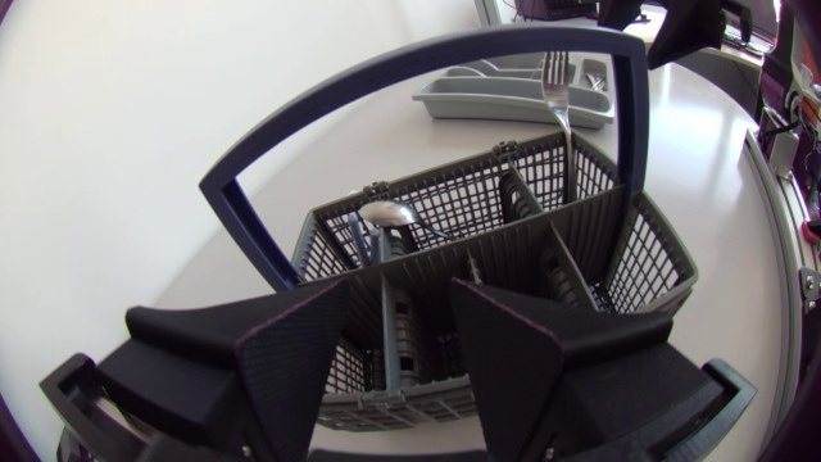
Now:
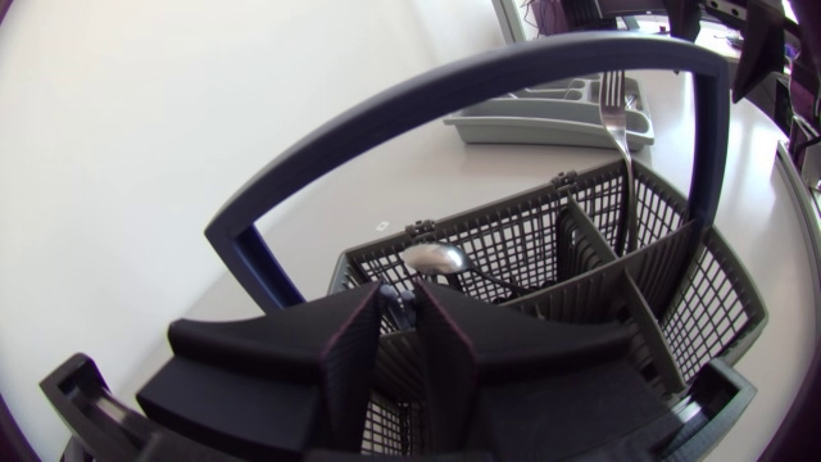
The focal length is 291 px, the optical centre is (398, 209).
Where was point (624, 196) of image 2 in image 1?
[564, 165]
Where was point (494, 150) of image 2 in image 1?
[459, 125]
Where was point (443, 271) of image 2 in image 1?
[395, 224]
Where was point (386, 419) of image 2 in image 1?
[350, 361]
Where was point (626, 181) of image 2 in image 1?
[566, 151]
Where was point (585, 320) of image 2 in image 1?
[518, 268]
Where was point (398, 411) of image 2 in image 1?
[362, 356]
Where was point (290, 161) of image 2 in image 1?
[265, 127]
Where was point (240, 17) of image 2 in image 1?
out of view
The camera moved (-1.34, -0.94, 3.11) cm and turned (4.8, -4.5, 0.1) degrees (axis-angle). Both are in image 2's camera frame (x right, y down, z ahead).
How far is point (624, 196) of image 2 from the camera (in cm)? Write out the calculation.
Match in image 1: (564, 165)
Lens distortion: too large to triangulate
Depth ≈ 16.0 cm
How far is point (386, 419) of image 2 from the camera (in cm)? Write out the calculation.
Match in image 1: (350, 361)
Lens distortion: too large to triangulate
Depth ≈ 15.7 cm
